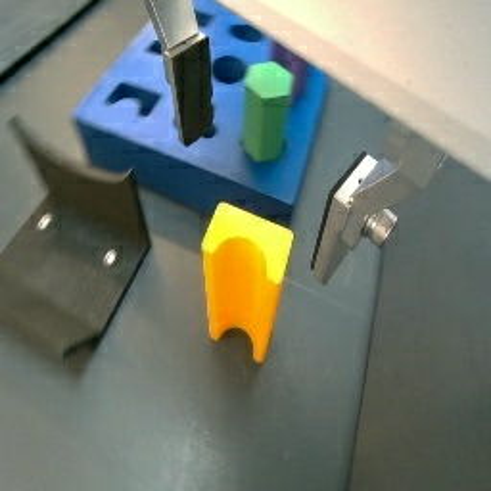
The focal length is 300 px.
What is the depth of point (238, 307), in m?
0.229
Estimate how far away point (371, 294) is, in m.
0.275
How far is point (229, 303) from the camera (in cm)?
22.1
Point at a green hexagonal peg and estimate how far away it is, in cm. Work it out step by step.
Location: (267, 112)
Edges: (245, 111), (287, 113)
Apparent span = sqrt((287 - 245)**2 + (113 - 111)**2) = 42 px
Actual span ~ 3.5 cm
Distance from the camera = focal length * actual span / apparent span = 300 * 3.5 / 42 = 25.0 cm
